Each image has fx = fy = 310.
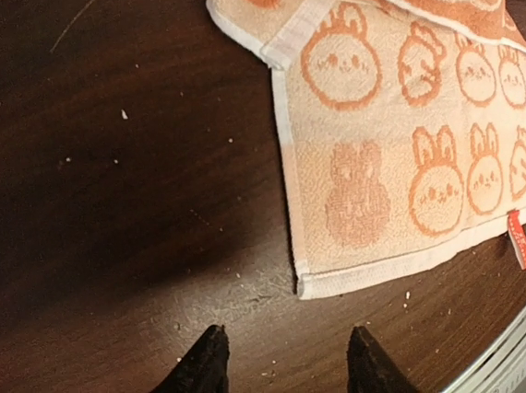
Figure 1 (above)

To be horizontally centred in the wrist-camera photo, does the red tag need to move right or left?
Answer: left
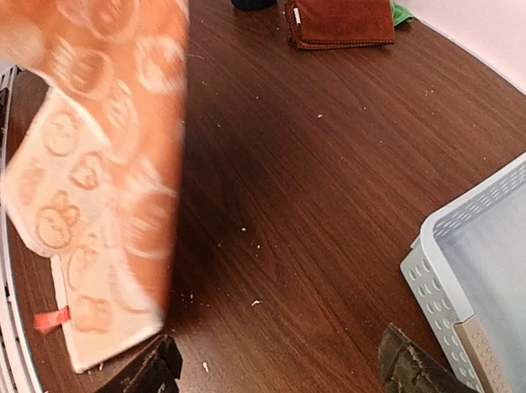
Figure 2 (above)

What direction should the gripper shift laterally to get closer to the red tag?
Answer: left
